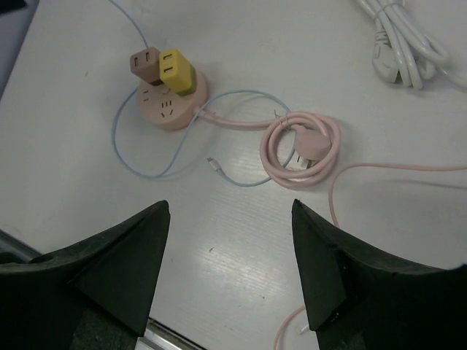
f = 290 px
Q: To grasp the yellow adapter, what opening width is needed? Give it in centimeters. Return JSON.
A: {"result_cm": 6.0}
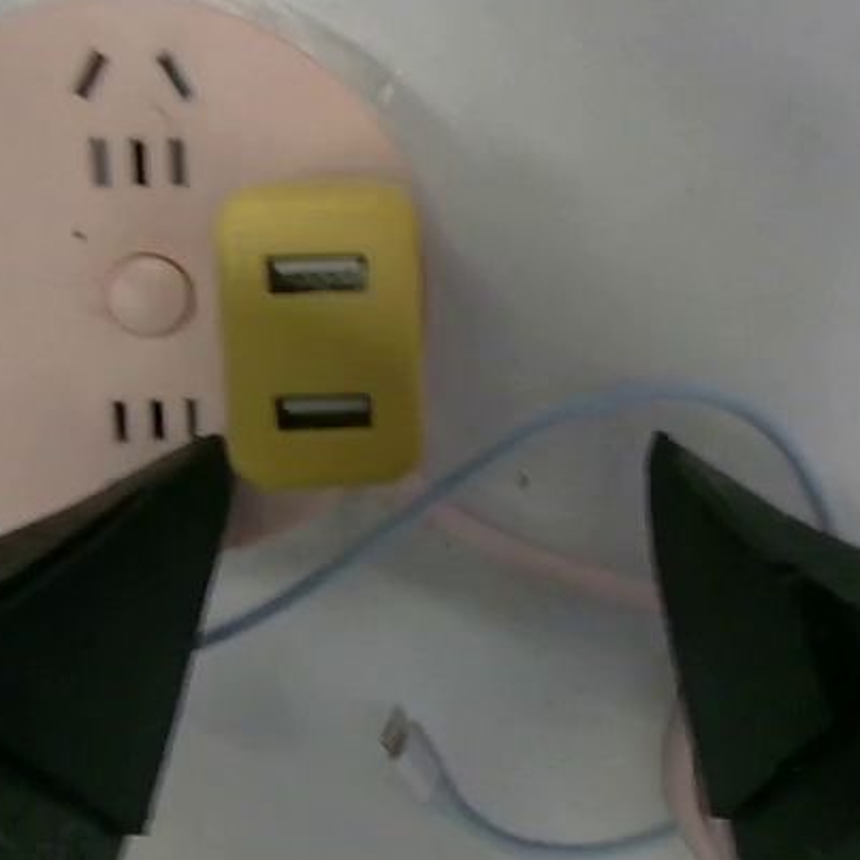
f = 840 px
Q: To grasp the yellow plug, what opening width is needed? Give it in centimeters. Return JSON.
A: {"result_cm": 2.5}
